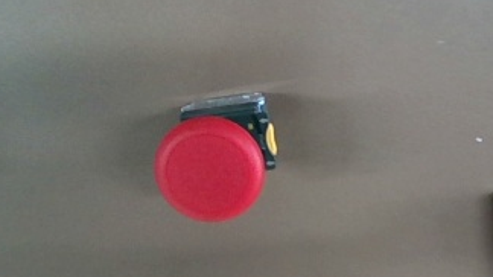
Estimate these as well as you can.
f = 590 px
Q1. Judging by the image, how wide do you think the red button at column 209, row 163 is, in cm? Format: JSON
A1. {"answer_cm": 3.8}

